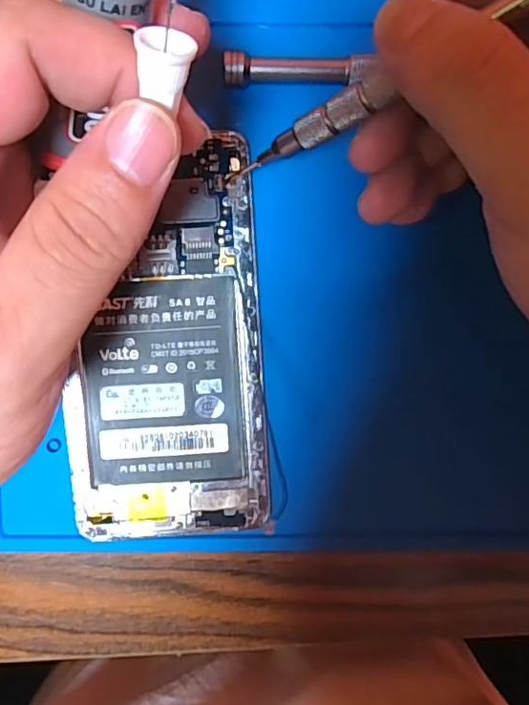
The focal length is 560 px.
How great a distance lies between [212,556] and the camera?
21.7 centimetres

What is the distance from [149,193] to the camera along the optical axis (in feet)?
0.366

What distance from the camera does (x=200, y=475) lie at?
0.667ft

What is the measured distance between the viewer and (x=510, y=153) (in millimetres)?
119

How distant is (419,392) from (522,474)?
48 mm

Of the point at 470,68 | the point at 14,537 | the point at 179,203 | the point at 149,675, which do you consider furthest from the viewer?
the point at 149,675

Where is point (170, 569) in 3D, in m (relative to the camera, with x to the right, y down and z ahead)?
(-0.037, 0.083, 0.216)

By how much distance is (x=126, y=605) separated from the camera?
8.54 inches

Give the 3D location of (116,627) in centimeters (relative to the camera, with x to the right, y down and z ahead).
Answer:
(-5.8, 10.6, 21.8)

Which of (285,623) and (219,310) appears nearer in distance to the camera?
(219,310)

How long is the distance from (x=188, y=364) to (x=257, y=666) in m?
0.223

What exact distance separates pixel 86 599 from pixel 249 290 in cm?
13.5

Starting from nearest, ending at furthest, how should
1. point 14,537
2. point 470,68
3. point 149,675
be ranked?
point 470,68, point 14,537, point 149,675

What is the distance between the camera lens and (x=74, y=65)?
4.10 inches

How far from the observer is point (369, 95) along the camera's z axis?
14.8 cm

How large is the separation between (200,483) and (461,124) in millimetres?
143

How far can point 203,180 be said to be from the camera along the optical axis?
182mm

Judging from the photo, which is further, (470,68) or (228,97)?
(228,97)

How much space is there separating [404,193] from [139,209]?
0.089 m

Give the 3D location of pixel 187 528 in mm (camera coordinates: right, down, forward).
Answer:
(-29, 65, 208)

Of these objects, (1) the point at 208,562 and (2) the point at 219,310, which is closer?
(2) the point at 219,310

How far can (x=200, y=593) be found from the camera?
219 millimetres
